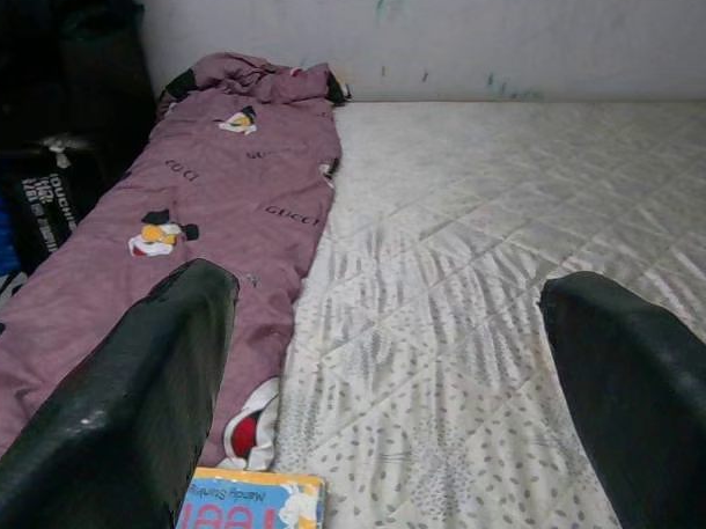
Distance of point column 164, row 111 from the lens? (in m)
Depth: 1.295 m.

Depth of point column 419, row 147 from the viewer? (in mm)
About 1085 mm from the camera.

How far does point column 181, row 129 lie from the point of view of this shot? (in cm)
Point column 181, row 129 sits about 109.5 cm away.

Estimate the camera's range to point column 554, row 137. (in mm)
I'd estimate 1124 mm.

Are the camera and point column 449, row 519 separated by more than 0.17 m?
Yes.

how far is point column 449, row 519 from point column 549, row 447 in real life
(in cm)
About 12.9 cm apart.

